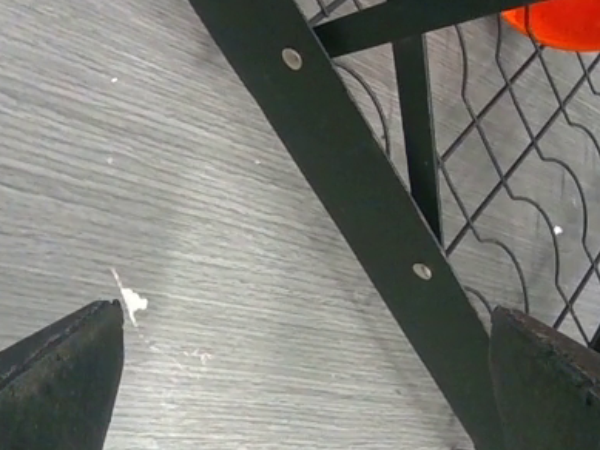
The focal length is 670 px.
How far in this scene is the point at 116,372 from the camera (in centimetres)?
14.6

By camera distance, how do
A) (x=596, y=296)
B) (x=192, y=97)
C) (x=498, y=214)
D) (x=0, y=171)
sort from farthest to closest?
(x=596, y=296), (x=498, y=214), (x=192, y=97), (x=0, y=171)

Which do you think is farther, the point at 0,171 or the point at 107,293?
the point at 107,293

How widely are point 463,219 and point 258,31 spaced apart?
170mm

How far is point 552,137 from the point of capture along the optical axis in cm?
41.3

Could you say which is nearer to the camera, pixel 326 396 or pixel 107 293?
pixel 107 293

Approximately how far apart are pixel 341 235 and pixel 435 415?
11.4 cm

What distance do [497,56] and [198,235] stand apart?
0.22m

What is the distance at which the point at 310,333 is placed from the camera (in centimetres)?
29.9

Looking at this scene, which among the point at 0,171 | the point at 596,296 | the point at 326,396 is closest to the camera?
the point at 0,171

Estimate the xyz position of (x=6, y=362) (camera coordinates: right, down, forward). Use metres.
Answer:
(-0.046, 0.022, 0.105)

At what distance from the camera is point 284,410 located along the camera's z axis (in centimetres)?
28.9

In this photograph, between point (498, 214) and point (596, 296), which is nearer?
point (498, 214)

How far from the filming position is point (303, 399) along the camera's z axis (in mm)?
296

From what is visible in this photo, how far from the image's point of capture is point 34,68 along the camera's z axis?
0.23m

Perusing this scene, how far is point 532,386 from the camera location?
118 mm

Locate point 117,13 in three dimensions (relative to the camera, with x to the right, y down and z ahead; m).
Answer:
(-0.067, -0.079, 0.251)

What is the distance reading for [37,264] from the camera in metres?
0.23

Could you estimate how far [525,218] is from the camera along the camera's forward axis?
39.5 centimetres

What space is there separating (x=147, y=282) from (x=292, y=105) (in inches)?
3.46

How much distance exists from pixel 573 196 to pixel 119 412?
0.32m

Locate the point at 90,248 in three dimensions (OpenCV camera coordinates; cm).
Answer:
(-7.6, 0.9, 24.2)

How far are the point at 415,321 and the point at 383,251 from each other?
3.7cm
